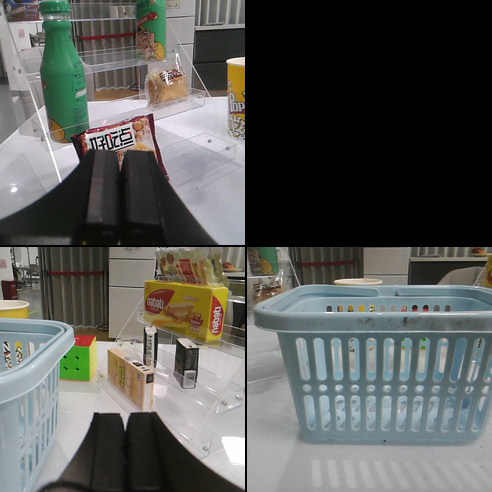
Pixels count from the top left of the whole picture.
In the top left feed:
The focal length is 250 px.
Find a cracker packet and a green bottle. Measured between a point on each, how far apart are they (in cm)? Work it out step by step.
Cracker packet: pixel (121, 140), depth ≈ 37.4 cm
Green bottle: pixel (62, 76), depth ≈ 35.4 cm
Offset across the image ≈ 12.4 cm
Depth offset = 37.4 - 35.4 = 2.0 cm
Total distance = √(offset across the image² + depth offset²) = √(12.4² + 2.0²) = 12.6 cm
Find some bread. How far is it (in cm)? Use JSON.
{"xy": [166, 84], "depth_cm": 49.1}
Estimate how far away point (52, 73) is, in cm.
35.4
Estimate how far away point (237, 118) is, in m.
0.573
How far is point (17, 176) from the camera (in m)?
0.489
